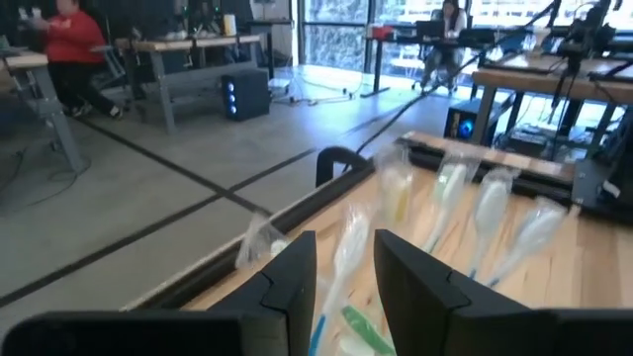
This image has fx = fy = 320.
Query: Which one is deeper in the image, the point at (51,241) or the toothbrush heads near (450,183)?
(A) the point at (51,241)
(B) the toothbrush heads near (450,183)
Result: (A)
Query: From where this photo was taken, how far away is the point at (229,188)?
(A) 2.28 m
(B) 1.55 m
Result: (A)
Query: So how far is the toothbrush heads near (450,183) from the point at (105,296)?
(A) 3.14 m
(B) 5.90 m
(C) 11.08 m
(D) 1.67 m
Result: (D)
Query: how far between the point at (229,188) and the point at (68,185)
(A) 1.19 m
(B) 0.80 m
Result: (A)
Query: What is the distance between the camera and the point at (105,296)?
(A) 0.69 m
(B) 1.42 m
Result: (B)
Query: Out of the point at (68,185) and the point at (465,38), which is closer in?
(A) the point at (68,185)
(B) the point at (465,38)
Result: (A)
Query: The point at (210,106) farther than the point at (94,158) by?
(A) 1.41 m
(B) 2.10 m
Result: (A)
